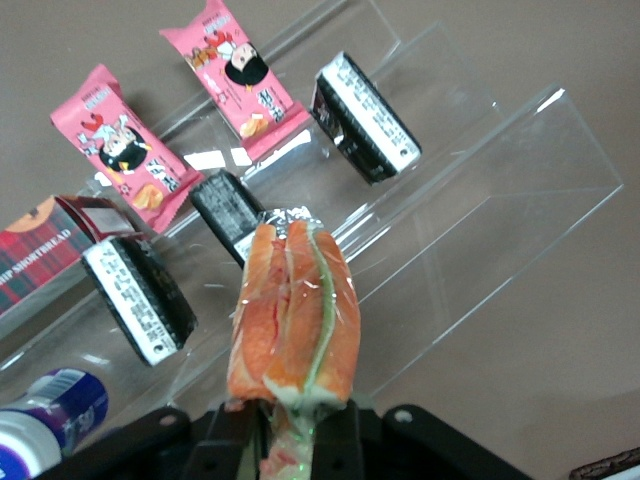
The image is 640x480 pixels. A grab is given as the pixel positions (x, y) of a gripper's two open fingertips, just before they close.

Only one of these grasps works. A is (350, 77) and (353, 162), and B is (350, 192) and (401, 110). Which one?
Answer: B

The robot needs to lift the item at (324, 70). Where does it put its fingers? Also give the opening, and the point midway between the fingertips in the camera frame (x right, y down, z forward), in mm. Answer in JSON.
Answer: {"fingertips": [[307, 151], [402, 96]], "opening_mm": 73, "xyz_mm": [20, -76, 249]}

